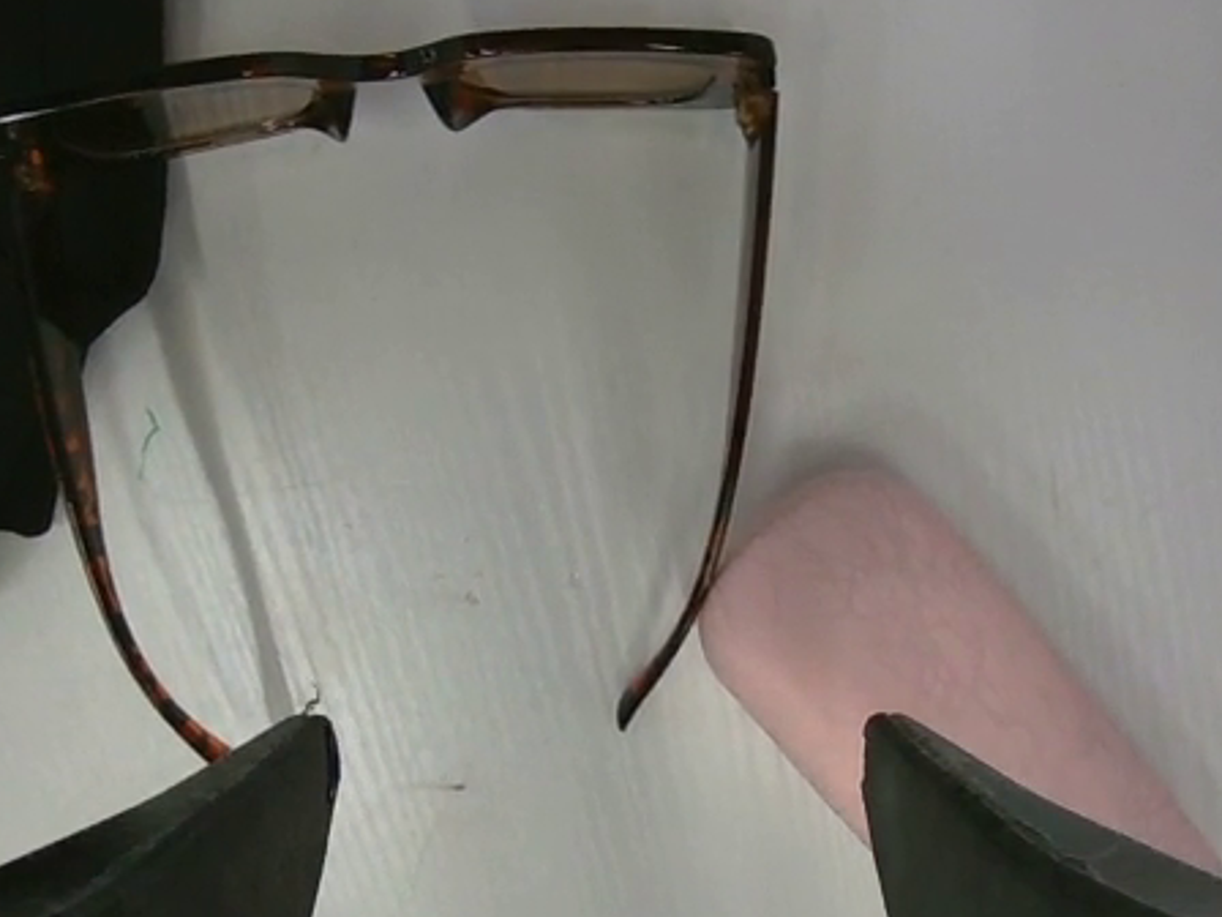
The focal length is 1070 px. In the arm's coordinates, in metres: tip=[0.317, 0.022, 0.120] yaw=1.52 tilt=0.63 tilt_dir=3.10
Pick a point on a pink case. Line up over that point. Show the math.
Pink case: pixel (939, 678)
Where the gripper would land: (603, 568)
Offset right in the picture: about 0.072 m
Offset up in the picture: about -0.016 m
Picture right, in the arm's axes = (cos(yaw), sin(yaw)) = (cos(1.52), sin(1.52)) = (0.051, 0.999)
Picture up, in the arm's axes = (-sin(yaw), cos(yaw)) = (-0.999, 0.051)
Move = offset right * picture right + offset up * picture up = 0.072 * (0.051, 0.999) + (-0.016) * (-0.999, 0.051) = (0.020, 0.071) m
Target = tip + move = (0.317, 0.022) + (0.020, 0.071) = (0.337, 0.093) m
Length of the move = sqrt(0.020^2 + 0.071^2) = 0.074 m
Lined up already (within 0.02 m)? 0.074 >= 0.02, so no
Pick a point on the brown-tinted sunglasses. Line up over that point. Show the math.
Brown-tinted sunglasses: pixel (407, 69)
Where the gripper would land: (603, 568)
Offset right in the picture: about -0.035 m
Offset up in the picture: about 0.100 m
Picture right, in the arm's axes = (cos(yaw), sin(yaw)) = (cos(1.52), sin(1.52)) = (0.051, 0.999)
Picture up, in the arm's axes = (-sin(yaw), cos(yaw)) = (-0.999, 0.051)
Move = offset right * picture right + offset up * picture up = -0.035 * (0.051, 0.999) + 0.100 * (-0.999, 0.051) = (-0.102, -0.030) m
Target = tip + move = (0.317, 0.022) + (-0.102, -0.030) = (0.215, -0.008) m
Length of the move = sqrt((-0.102)^2 + (-0.030)^2) = 0.106 m
Lined up already (within 0.02 m)? 0.106 >= 0.02, so no
